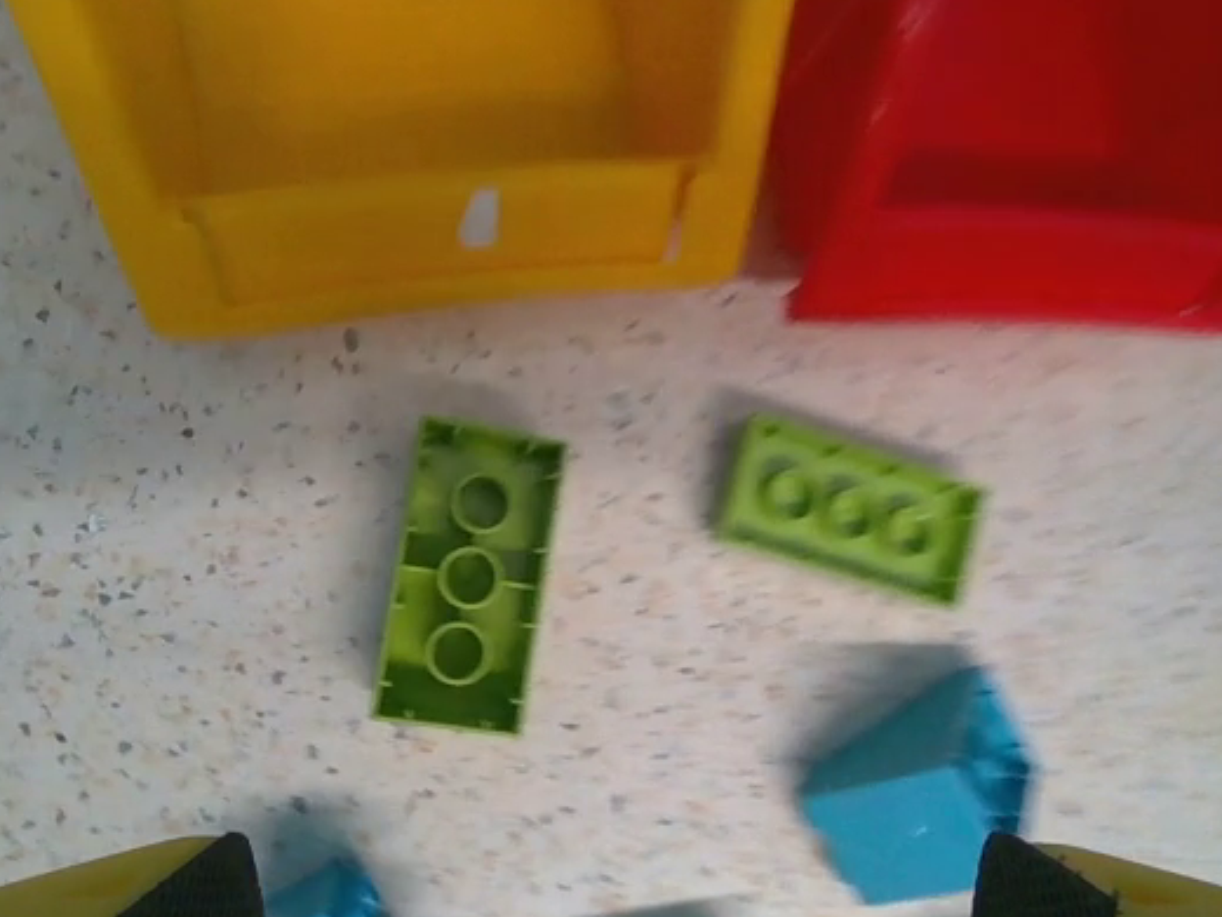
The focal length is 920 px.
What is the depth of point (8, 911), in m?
0.071
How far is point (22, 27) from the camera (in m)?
0.130
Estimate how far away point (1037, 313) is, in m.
0.211
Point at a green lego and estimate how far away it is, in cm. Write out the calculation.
Location: (468, 581)
Opposite edges: (444, 726), (494, 431)
Apparent size = sqrt((494 - 444)**2 + (726 - 431)**2) = 299 px
Real size ~ 6.3 cm
Depth = focal length * real size / apparent size = 920 * 6.3 / 299 = 19.4 cm
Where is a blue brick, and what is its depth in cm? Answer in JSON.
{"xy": [905, 800], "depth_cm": 20.3}
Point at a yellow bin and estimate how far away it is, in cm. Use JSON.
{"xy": [306, 154], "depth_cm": 20.4}
